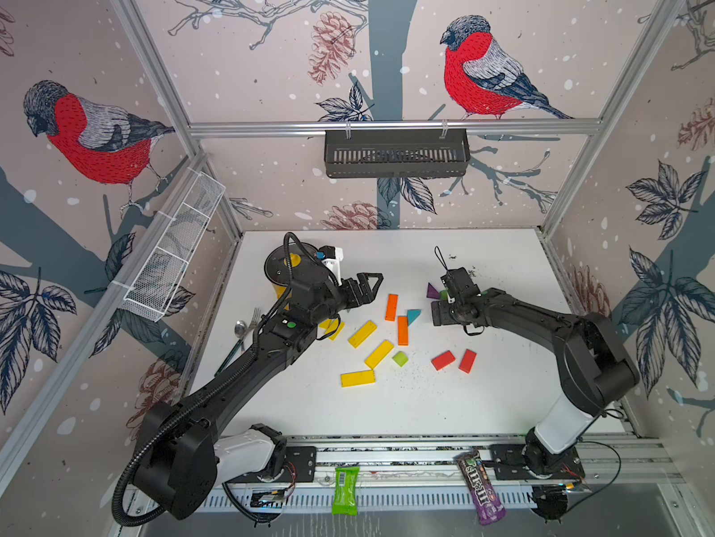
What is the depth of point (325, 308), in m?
0.657
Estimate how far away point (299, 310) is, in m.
0.614
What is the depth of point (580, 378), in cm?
47.0
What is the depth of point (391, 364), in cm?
90.4
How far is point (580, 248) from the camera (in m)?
1.097
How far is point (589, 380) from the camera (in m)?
0.465
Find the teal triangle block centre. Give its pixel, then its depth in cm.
(413, 313), 100.1 cm
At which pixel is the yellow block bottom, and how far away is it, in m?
(364, 377), 0.872 m
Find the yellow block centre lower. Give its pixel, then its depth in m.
(385, 347), 0.934 m
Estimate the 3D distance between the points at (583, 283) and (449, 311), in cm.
52.2
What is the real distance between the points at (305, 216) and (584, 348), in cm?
98.5
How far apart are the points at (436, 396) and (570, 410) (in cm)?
36.6
